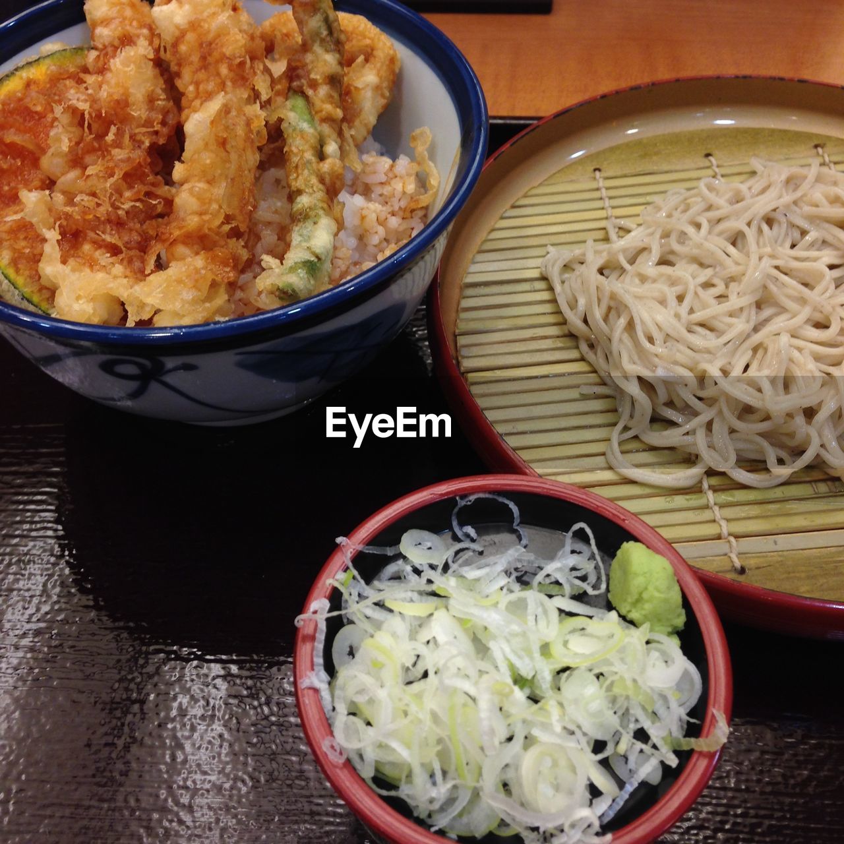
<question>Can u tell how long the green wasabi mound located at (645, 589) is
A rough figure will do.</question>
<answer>Approximately 2 cm</answer>
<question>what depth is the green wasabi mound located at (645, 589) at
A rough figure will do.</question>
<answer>Approximately 25 cm</answer>
